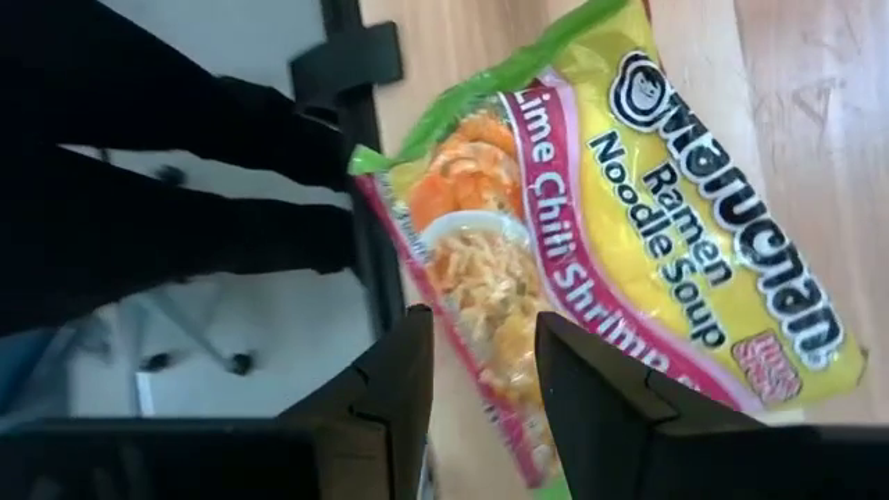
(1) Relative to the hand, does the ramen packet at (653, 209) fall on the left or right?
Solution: Going by the photo, right.
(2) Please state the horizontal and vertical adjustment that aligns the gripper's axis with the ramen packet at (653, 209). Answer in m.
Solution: You'd move 0.048 m to the right and 0.023 m up.
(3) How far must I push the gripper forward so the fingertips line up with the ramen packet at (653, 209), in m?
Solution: Around 0.028 m to go.
